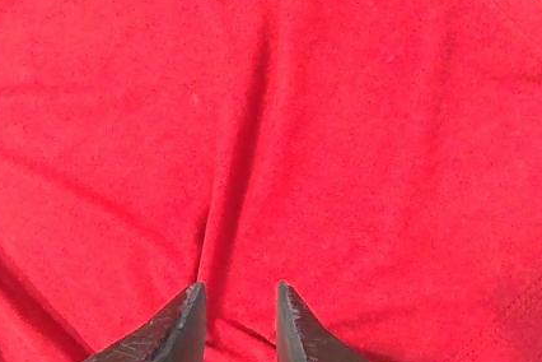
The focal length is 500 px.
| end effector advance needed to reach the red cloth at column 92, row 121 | 16.0 centimetres. |
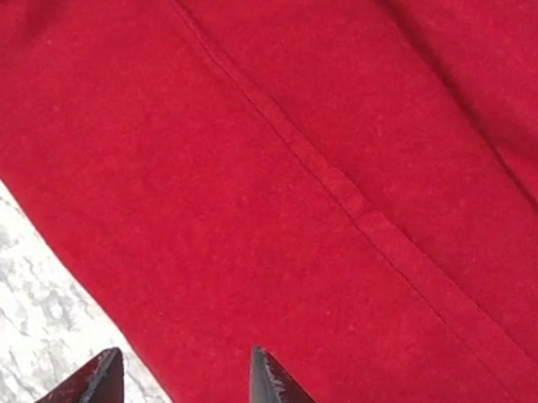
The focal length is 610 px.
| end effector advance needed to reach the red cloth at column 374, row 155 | 11.6 centimetres. |
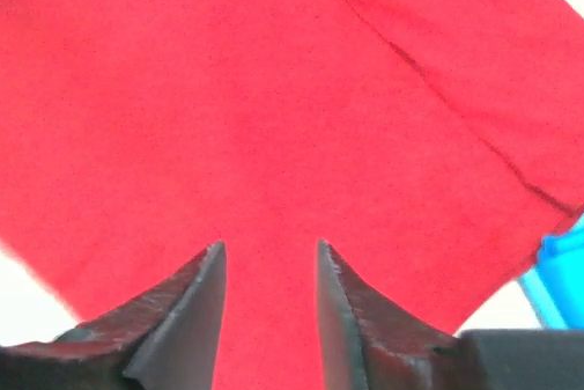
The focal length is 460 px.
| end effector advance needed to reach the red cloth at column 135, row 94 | 16.5 centimetres. |
